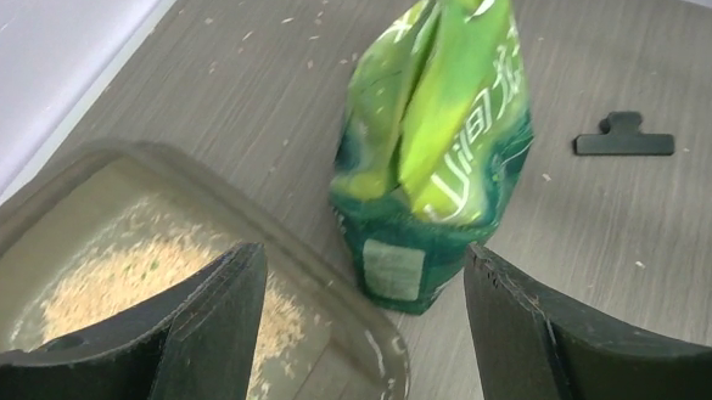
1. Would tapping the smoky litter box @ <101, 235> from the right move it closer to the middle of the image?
no
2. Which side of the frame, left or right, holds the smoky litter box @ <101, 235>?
left
